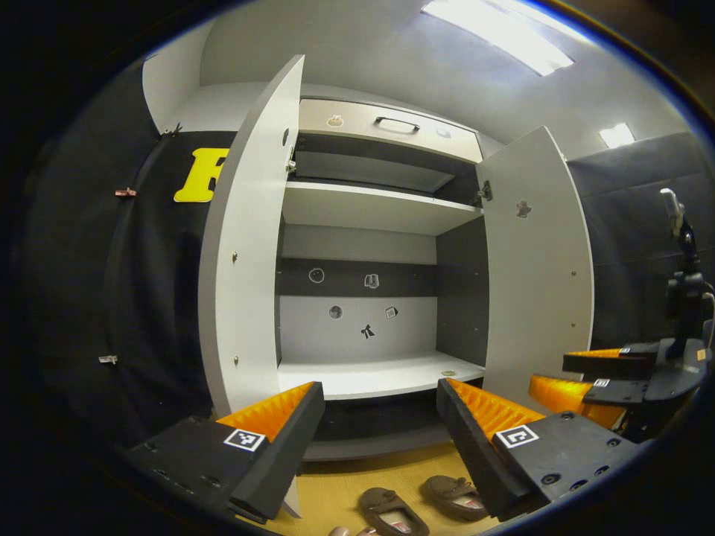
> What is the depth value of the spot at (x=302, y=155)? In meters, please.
about 0.58 m
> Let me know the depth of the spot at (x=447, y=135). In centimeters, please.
about 54 cm
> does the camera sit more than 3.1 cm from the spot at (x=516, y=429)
yes
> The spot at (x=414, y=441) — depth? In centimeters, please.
about 41 cm
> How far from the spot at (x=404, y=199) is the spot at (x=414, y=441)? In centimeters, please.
about 65 cm
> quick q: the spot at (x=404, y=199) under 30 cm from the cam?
no
